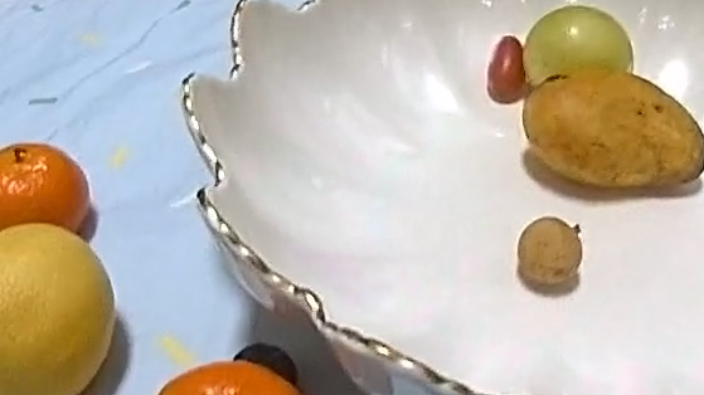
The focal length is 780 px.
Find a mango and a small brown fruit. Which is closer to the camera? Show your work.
Mango: at (611, 130), depth ≈ 28.3 cm
Small brown fruit: at (549, 253), depth ≈ 25.2 cm
Comparison: 25.2 < 28.3
Closer: small brown fruit
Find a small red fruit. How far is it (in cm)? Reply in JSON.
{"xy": [505, 66], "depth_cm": 34.5}
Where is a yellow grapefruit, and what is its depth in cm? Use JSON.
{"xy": [24, 321], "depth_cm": 20.0}
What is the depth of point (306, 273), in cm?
24.0
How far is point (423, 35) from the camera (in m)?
0.346
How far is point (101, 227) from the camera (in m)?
0.292
